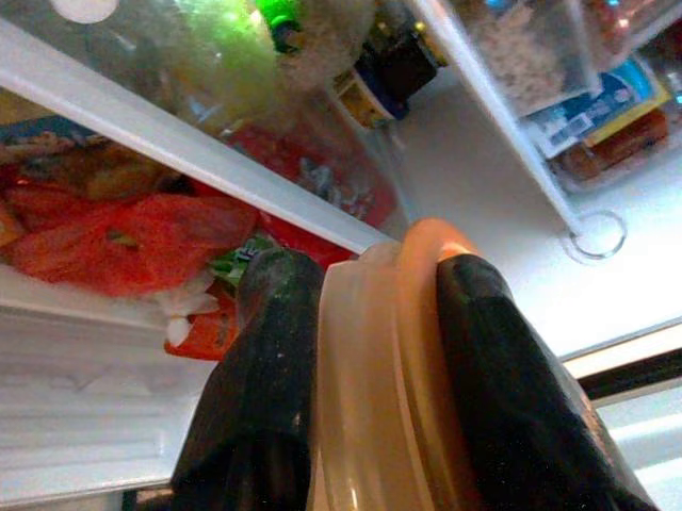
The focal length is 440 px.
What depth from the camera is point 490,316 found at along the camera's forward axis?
0.228ft

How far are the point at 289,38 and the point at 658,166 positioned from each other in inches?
14.26

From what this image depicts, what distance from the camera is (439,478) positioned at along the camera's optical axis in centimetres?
6.4

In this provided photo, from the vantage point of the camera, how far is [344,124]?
531 mm

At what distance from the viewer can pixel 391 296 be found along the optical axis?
0.08 meters

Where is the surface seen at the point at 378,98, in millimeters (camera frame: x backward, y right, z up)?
(-521, 39, 189)

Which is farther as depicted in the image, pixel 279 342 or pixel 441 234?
pixel 441 234

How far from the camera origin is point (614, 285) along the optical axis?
1.343 feet

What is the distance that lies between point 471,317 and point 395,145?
1.751 ft

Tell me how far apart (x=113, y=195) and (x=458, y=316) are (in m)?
0.37

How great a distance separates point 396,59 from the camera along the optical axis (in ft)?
1.70

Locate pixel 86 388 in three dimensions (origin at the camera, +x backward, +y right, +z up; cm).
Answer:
(-58.8, -35.2, -17.9)

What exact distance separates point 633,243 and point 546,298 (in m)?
0.09

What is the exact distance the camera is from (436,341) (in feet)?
0.25

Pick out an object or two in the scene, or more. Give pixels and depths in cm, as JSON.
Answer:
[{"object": "container", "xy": [373, 384], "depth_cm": 7.2}]

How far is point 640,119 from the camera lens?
1.097 feet

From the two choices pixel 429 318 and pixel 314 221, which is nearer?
pixel 429 318

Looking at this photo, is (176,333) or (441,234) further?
(176,333)
